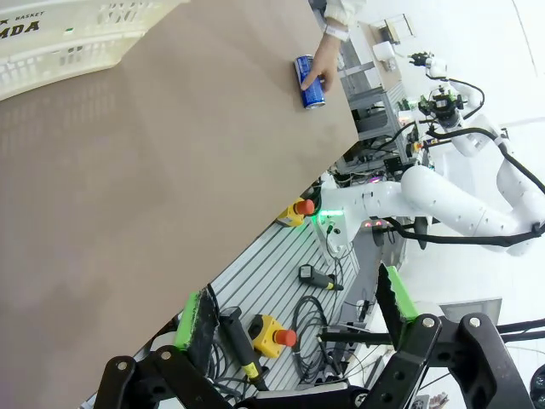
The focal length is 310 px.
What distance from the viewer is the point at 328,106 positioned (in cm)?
87.7

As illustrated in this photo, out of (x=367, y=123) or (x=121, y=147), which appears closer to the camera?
(x=121, y=147)

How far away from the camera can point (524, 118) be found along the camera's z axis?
120.40 inches

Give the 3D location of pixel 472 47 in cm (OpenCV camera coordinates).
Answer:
(260.3, -212.2, 303.5)

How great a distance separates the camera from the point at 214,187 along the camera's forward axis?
1.574 ft

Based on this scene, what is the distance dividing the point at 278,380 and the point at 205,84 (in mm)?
732

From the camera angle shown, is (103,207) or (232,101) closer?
(103,207)

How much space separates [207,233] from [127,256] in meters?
0.138

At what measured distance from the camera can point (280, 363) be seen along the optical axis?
2.509 feet

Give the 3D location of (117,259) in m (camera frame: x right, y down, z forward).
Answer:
(-0.186, 0.060, 0.334)

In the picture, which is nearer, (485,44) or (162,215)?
(162,215)

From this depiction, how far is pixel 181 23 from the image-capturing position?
0.450 meters

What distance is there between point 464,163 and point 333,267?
2988 mm

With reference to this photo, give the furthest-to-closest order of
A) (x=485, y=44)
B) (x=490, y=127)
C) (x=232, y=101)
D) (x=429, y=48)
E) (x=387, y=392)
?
(x=429, y=48), (x=485, y=44), (x=490, y=127), (x=232, y=101), (x=387, y=392)

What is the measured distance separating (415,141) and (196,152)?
2823mm

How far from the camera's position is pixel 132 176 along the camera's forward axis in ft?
1.197

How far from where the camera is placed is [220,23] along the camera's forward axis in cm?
53.1

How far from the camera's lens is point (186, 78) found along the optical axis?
1.490 feet

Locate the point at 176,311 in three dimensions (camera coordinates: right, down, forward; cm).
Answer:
(-13.1, 13.8, 39.1)

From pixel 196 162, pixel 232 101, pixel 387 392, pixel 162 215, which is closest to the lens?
pixel 387 392

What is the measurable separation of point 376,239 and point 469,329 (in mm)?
3920

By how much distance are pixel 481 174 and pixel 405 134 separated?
1.348m

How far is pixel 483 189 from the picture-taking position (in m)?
3.078
